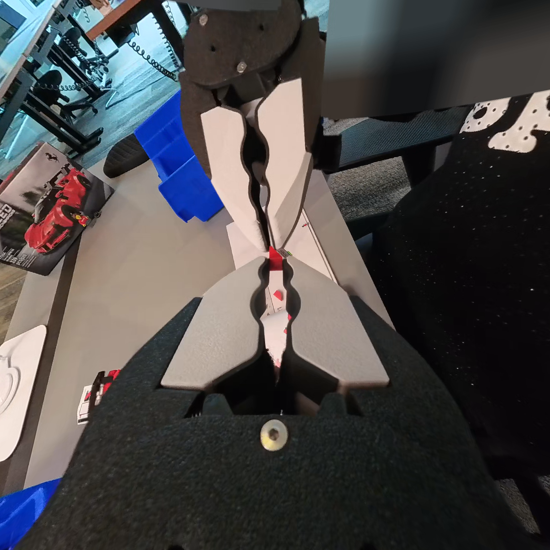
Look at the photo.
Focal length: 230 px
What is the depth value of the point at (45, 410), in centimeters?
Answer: 38.1
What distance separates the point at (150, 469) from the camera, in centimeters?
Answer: 4.5
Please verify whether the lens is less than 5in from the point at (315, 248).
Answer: nope
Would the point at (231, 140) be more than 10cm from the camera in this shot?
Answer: yep
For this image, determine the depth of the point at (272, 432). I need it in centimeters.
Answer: 5.2
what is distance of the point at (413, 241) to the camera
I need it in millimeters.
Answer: 262
